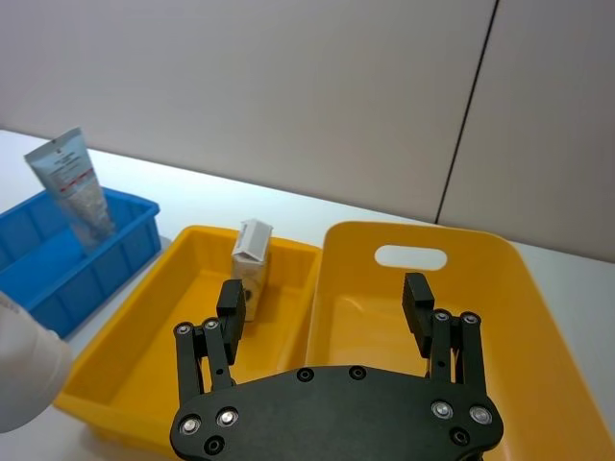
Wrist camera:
Q1. Find the distance between the point at 329,285 and the camera. Answer in cm.
A1. 42.7

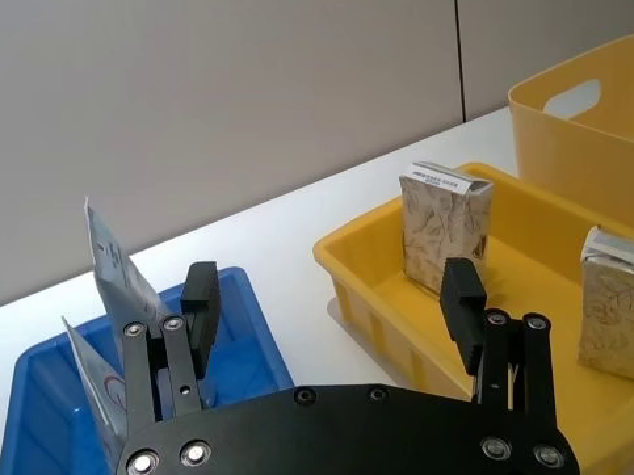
Q2. Find the distance between the point at 105,129 and the camera. Answer in cm.
A2. 46.2

